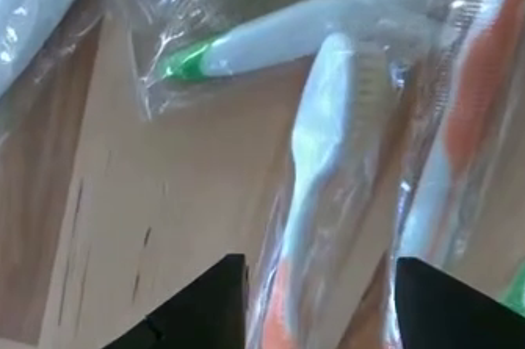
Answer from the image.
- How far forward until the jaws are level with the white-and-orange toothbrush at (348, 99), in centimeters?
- Approx. 1.8 cm.
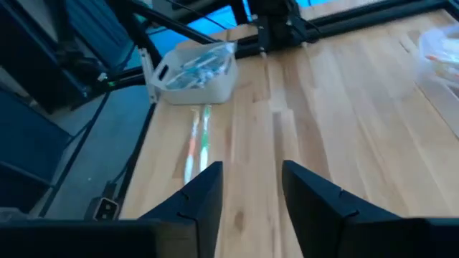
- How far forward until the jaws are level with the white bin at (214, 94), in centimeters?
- Approx. 43.8 cm.
